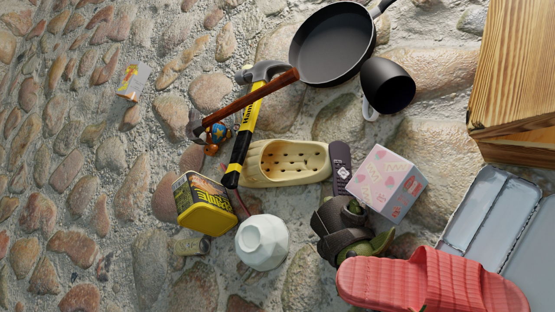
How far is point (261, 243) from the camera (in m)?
0.761
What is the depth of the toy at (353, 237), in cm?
67.4
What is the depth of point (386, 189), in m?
0.629
